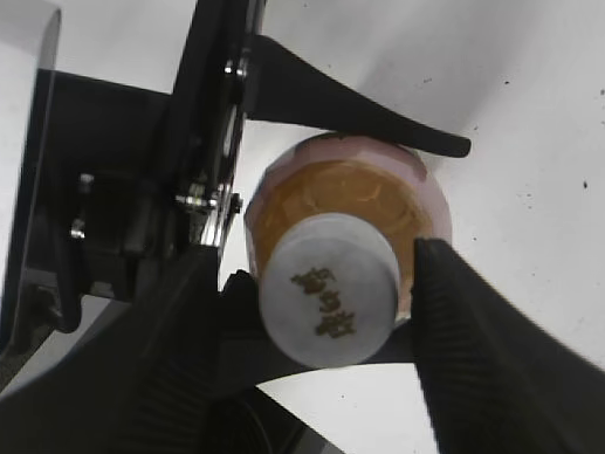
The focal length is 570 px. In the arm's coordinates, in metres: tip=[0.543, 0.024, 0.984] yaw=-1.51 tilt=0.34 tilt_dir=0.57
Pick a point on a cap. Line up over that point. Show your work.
Cap: at (330, 295)
Where the gripper would land: (316, 284)
Error right in the picture ≈ 0.005 m
Error up in the picture ≈ 0.004 m
Picture right, in the arm's axes = (cos(yaw), sin(yaw)) = (cos(-1.51), sin(-1.51)) = (0.061, -0.998)
Picture up, in the arm's axes = (-sin(yaw), cos(yaw)) = (0.998, 0.061)
Move = error right * picture right + error up * picture up = 0.005 * (0.061, -0.998) + 0.004 * (0.998, 0.061) = (0.004, -0.005) m
Target = tip + move = (0.543, 0.024) + (0.004, -0.005) = (0.547, 0.019) m
Length of the move = sqrt(0.004^2 + (-0.005)^2) = 0.006 m
Lined up already (within 0.02 m)? 0.006 < 0.02, so yes
